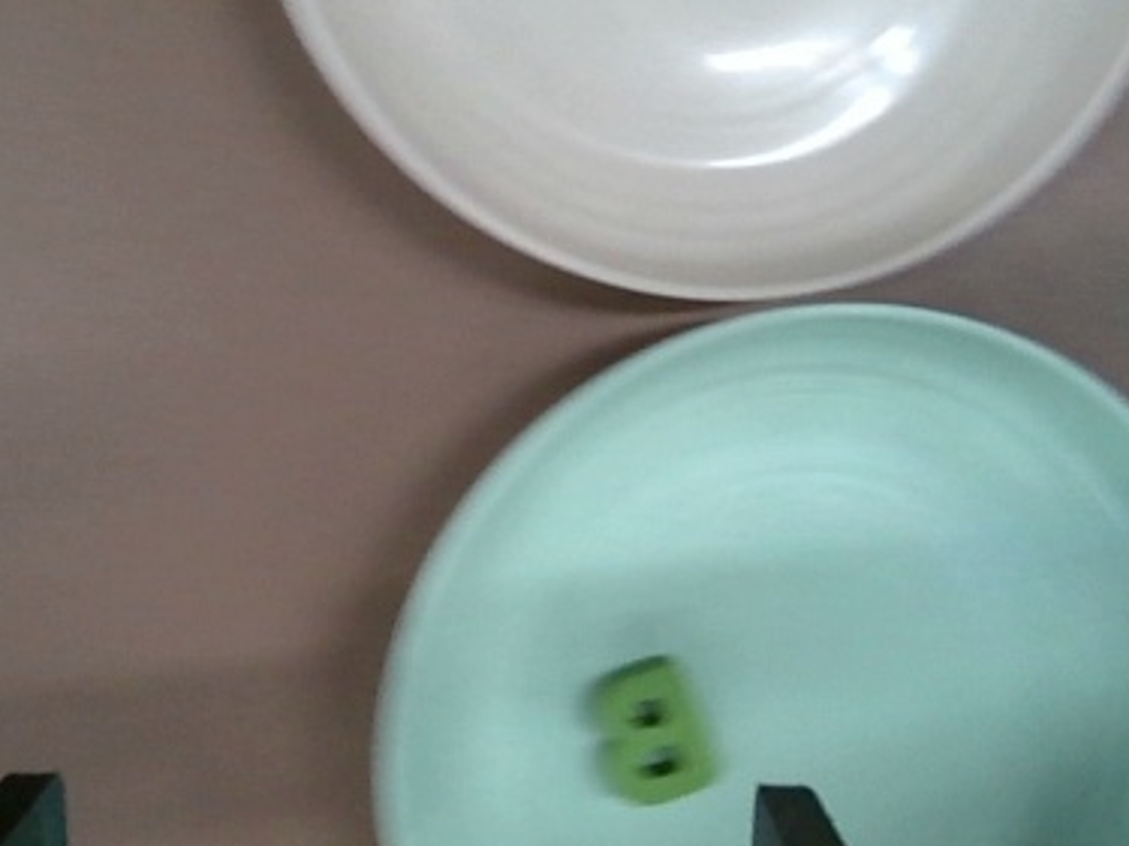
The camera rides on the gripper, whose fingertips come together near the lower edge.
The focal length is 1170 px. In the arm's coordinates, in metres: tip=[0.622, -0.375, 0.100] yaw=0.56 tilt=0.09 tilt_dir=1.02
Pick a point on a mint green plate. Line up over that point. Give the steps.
Mint green plate: at (946, 597)
Spot straight below the gripper: (406, 674)
Gap right in the image ≈ 0.126 m
Gap up in the image ≈ 0.009 m
Image right, in the arm's axes = (cos(yaw), sin(yaw)) = (cos(0.56), sin(0.56)) = (0.847, 0.531)
Image up, in the arm's axes = (-sin(yaw), cos(yaw)) = (-0.531, 0.847)
Move = gap right * image right + gap up * image up = 0.126 * (0.847, 0.531) + 0.009 * (-0.531, 0.847) = (0.102, 0.075) m
Target = tip + move = (0.622, -0.375) + (0.102, 0.075) = (0.724, -0.300) m
Distance to move = sqrt(0.102^2 + 0.075^2) = 0.127 m
Already lined up (within 0.02 m)? 0.127 >= 0.02, so no
